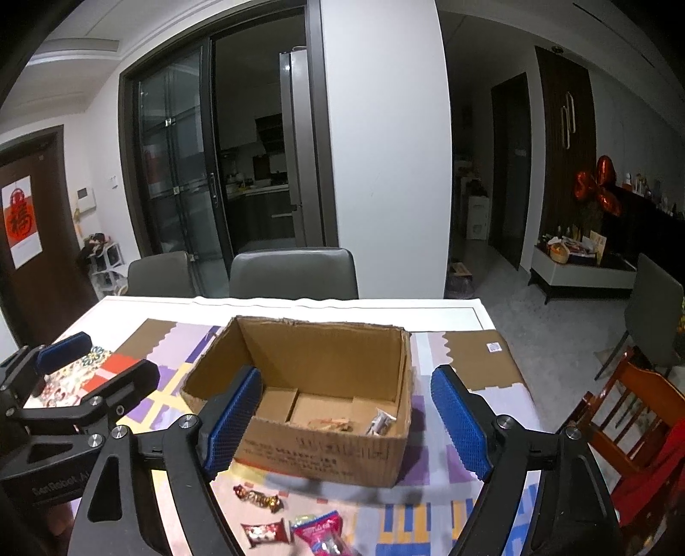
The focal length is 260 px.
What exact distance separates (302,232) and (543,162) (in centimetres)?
209.2

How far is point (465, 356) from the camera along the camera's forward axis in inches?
17.61

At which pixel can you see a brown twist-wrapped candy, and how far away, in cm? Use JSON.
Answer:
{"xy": [258, 498], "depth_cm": 23.2}

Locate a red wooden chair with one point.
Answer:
(633, 419)

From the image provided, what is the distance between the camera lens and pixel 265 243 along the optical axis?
10.995ft

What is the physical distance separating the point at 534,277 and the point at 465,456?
256.9 centimetres

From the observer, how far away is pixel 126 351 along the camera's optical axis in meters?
0.499

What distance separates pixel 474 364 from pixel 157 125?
6.978 ft

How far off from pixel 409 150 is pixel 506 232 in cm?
218.8

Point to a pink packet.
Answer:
(322, 535)

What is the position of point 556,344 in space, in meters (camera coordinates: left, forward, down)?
(-1.425, 1.351, 0.343)

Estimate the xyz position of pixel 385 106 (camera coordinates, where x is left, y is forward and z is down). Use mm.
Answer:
(-182, 1001, -880)

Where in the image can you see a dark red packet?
[264,532]

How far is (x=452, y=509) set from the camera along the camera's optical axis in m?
0.216

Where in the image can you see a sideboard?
[582,267]

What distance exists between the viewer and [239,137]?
294.4 cm

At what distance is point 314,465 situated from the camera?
0.236 metres

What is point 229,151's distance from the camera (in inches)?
123.78

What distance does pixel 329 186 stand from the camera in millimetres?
1238

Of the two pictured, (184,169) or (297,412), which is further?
(184,169)

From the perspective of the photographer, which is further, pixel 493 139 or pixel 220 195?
pixel 493 139
